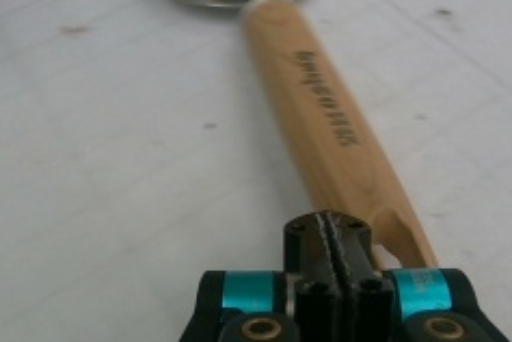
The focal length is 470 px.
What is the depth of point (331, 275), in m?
0.079
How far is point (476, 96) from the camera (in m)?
0.151
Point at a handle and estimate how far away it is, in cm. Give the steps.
Location: (325, 117)
Edge pixels: (293, 160), (366, 122)
Size in the image = sqrt((366 - 293)^2 + (160 - 122)^2) = 82 px
Real size ≈ 2.2 cm
Depth = focal length * real size / size in the image = 470 * 2.2 / 82 = 12.6 cm
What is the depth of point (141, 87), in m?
0.159
